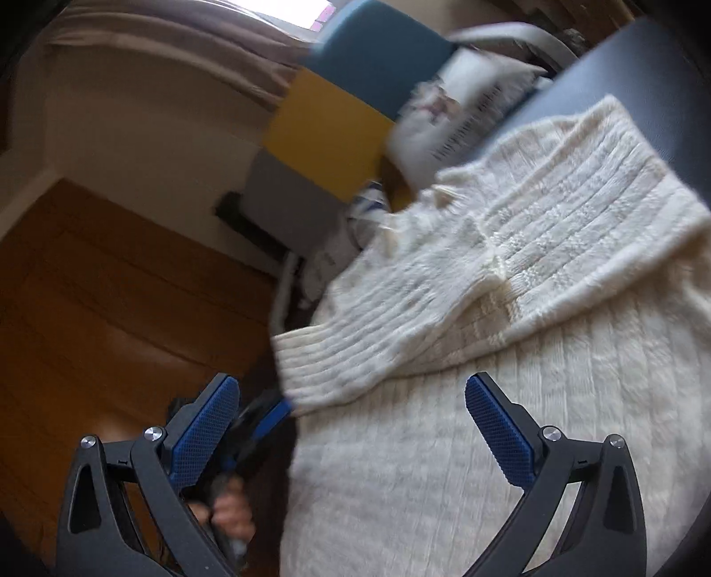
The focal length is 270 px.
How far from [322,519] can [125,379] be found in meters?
1.296

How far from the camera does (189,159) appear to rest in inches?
44.89

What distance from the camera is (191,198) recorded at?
1.318 meters

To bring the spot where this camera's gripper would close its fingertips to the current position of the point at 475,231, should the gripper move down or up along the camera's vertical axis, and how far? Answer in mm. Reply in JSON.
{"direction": "up", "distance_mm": 88}

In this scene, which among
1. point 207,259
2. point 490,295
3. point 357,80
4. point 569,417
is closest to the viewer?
point 569,417

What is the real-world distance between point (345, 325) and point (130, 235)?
174.4 centimetres

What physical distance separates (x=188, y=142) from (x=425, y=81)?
3.820 feet

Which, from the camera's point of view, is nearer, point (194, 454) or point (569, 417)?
point (194, 454)

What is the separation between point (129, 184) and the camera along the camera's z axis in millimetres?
1202

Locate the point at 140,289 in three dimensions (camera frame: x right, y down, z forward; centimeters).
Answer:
(-117.5, -3.5, 119.3)

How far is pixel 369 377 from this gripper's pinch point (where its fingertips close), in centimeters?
11.4

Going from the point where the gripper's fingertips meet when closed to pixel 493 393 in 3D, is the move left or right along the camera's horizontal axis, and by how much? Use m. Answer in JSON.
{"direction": "right", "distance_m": 0.051}

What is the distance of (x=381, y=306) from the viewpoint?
275mm

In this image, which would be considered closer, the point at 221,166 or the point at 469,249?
the point at 469,249

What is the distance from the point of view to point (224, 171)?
1213mm

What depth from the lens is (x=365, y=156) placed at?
2.891 feet

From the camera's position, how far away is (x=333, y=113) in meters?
0.793

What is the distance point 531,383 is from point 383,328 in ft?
0.492

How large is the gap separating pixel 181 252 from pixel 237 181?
609 millimetres

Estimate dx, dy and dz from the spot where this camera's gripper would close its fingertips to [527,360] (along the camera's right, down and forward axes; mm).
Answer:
(104, 2, 5)

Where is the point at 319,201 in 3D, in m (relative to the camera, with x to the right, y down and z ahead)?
(-0.123, -0.378, 1.042)

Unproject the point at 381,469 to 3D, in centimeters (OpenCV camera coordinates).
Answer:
(2.6, 14.3, 19.0)

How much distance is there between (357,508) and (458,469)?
0.356 ft

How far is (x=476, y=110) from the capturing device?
0.500 metres

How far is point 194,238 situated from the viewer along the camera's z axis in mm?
1547

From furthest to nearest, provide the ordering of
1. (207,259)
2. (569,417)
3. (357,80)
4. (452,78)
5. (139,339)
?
(207,259)
(139,339)
(357,80)
(452,78)
(569,417)

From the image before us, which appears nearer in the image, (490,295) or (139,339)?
(490,295)
